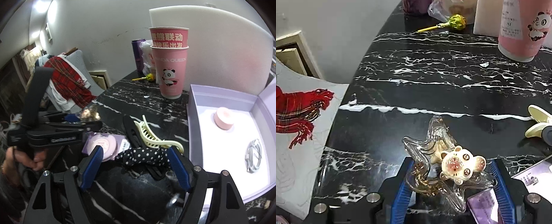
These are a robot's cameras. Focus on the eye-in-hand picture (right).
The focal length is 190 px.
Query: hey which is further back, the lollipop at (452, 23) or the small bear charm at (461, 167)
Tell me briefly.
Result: I'd go with the lollipop.
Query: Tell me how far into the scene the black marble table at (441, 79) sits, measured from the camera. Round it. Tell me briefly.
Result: 0.21 metres or so.
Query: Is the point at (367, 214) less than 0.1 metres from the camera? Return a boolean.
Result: true
